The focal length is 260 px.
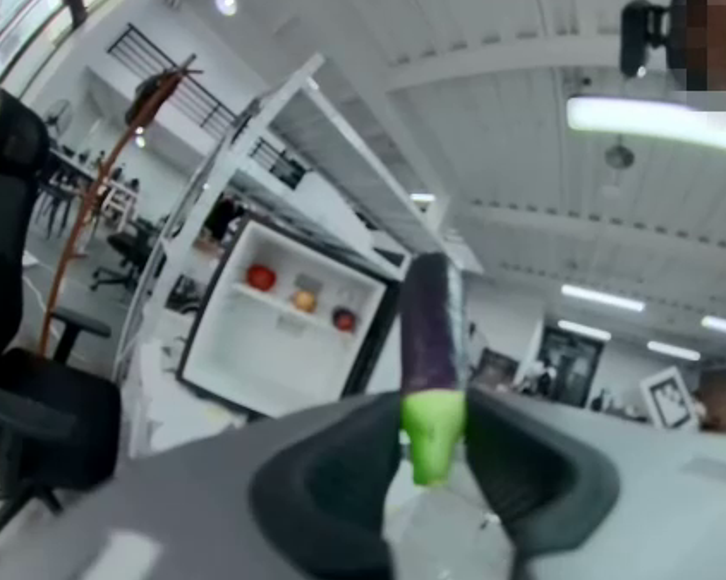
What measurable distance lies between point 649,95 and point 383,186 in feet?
5.842

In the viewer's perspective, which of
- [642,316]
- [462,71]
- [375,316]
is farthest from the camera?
[642,316]

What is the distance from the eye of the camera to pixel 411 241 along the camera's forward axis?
7.553 feet

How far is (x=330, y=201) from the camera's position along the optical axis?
5033 millimetres

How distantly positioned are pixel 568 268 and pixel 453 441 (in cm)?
431.3

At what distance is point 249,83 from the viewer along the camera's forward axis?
4400 mm

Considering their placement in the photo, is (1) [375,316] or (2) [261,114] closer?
(1) [375,316]

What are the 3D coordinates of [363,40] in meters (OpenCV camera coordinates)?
(-0.114, -1.837, 1.457)

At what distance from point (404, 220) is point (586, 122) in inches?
53.40

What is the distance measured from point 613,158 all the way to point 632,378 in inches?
236.16

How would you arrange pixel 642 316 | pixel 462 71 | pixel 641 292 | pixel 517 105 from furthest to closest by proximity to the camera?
pixel 642 316 → pixel 641 292 → pixel 517 105 → pixel 462 71

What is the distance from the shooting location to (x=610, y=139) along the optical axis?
1108 millimetres

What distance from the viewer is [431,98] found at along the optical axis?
5.714 feet

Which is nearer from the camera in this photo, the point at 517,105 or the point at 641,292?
the point at 517,105

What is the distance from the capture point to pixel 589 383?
4486mm

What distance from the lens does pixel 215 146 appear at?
1237 millimetres

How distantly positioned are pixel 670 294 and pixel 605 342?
279.9 cm

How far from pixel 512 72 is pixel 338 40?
1249 mm

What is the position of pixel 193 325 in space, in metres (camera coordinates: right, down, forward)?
(-0.413, 0.089, 0.608)

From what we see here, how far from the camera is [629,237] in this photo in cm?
173.2

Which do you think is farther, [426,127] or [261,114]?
[426,127]

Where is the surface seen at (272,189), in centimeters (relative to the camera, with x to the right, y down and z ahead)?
(-36.7, -38.2, 98.1)

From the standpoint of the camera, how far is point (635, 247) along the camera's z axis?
6.078 ft
